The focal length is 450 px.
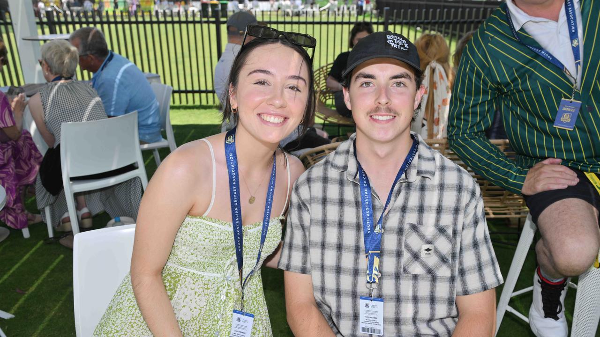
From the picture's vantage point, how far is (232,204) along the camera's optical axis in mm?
1767

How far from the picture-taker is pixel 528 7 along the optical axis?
233 centimetres

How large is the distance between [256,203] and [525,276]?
2.80 metres

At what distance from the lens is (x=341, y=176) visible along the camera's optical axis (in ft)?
5.98

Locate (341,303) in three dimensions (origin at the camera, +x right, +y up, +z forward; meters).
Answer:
(0.16, -0.53, 1.79)

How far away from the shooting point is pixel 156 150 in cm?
529

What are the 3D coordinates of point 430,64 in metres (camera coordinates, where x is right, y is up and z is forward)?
(1.20, 0.96, 4.13)

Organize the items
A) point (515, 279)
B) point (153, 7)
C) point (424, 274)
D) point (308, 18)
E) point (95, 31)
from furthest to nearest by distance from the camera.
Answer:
point (153, 7)
point (308, 18)
point (95, 31)
point (515, 279)
point (424, 274)

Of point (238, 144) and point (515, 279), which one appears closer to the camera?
point (238, 144)

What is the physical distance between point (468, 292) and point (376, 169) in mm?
587

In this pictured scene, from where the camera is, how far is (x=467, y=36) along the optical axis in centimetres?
457

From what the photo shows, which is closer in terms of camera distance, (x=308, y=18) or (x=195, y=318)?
(x=195, y=318)

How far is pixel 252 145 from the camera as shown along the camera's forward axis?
182 centimetres

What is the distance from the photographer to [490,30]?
247cm

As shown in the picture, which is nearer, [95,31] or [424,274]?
[424,274]

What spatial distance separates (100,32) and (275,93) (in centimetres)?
411

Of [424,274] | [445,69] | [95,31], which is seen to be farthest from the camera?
[95,31]

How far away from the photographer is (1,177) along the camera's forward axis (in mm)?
4121

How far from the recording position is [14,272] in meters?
3.73

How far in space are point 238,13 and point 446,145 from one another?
3.31 meters

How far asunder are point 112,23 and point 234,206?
9670mm

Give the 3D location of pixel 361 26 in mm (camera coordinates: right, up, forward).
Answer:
(872, 2022, 6430)

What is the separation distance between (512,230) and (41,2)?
34.2 m
